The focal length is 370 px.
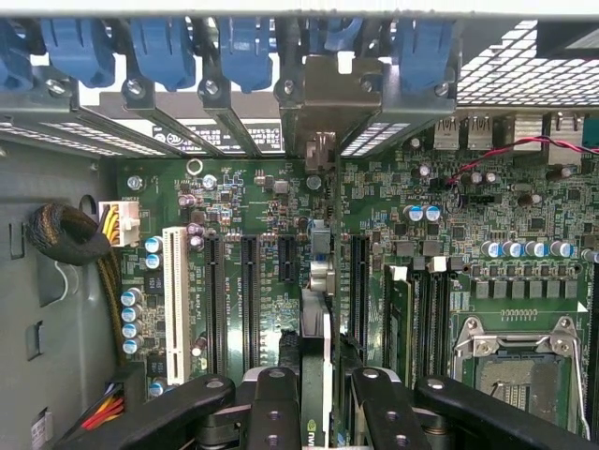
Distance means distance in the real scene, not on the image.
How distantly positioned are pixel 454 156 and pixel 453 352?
0.114 m

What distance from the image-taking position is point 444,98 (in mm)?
98

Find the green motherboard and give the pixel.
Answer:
(234,206)

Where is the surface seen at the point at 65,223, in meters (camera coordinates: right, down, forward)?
(-0.100, -0.002, 0.156)

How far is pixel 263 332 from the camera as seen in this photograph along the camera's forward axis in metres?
0.213

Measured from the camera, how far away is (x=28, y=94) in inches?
3.76

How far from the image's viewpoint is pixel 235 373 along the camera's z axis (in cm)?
21.4

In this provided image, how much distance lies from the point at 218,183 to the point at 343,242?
0.256 ft

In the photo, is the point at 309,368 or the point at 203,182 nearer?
the point at 309,368

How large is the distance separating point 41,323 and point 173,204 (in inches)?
3.32

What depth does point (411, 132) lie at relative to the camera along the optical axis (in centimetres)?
13.2

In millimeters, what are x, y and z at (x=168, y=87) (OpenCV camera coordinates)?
(-33, -35, 91)

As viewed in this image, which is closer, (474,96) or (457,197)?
(474,96)

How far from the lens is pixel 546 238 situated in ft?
0.695

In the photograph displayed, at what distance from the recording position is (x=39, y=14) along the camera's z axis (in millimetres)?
58

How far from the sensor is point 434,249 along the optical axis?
20.9 cm

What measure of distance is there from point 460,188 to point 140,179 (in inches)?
7.06
